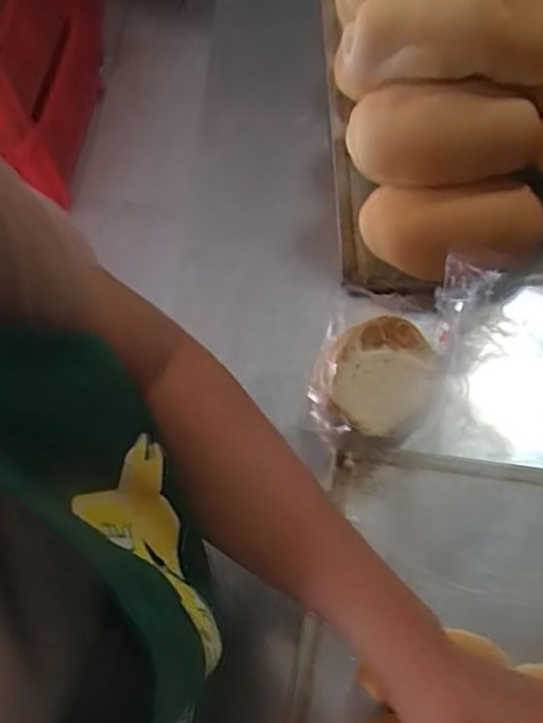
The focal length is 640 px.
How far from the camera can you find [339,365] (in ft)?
1.450

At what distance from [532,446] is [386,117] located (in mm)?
257

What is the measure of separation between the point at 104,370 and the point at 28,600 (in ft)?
0.321

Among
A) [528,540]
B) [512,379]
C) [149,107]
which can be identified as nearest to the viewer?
[528,540]

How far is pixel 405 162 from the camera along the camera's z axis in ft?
1.643

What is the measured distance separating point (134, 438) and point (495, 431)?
28.9 cm

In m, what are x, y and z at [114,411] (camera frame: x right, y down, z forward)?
(-0.058, 0.023, 0.252)

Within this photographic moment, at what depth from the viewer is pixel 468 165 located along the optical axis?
1.609 feet

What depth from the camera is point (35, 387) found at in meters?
0.218

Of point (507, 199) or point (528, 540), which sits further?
point (507, 199)

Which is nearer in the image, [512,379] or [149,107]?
[512,379]

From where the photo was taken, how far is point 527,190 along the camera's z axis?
497mm

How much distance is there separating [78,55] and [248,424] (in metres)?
1.612

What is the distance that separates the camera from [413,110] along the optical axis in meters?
0.482

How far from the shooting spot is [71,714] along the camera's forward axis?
0.183 meters

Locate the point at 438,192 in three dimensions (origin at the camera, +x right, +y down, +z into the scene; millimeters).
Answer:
(129, -119, 502)

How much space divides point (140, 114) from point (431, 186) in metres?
1.554

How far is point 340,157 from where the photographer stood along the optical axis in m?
0.617

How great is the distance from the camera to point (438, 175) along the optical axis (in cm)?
49.9

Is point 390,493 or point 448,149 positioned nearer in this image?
point 390,493

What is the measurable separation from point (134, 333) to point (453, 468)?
0.243 meters

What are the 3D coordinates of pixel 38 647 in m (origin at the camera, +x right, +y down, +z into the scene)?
(-0.068, 0.086, 0.185)

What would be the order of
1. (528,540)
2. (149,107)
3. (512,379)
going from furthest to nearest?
(149,107) > (512,379) > (528,540)
